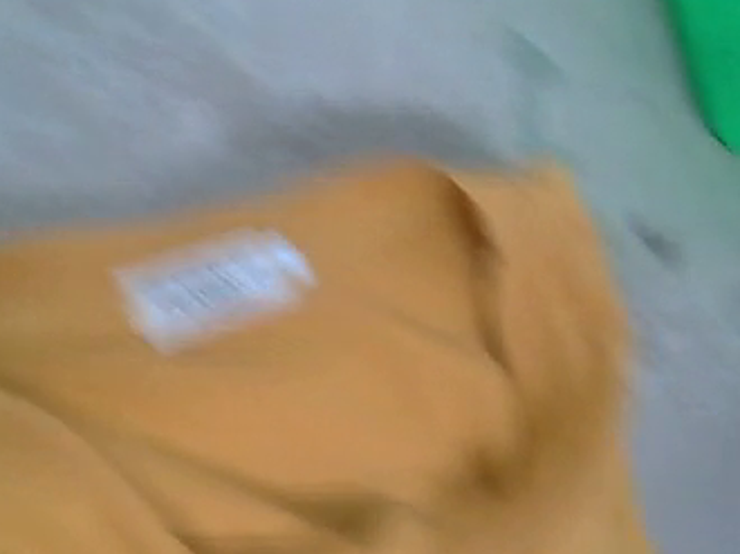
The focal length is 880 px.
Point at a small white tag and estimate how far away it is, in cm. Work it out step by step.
Location: (216, 285)
Edges: (203, 244), (231, 327)
Size in the image = √((231 - 203)² + (327 - 244)²) = 88 px
Physical size ≈ 2.2 cm
Distance = focal length · physical size / size in the image = 880 · 2.2 / 88 = 22.0 cm
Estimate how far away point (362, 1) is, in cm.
29.8
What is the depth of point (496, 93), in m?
0.33
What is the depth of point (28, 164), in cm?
22.1
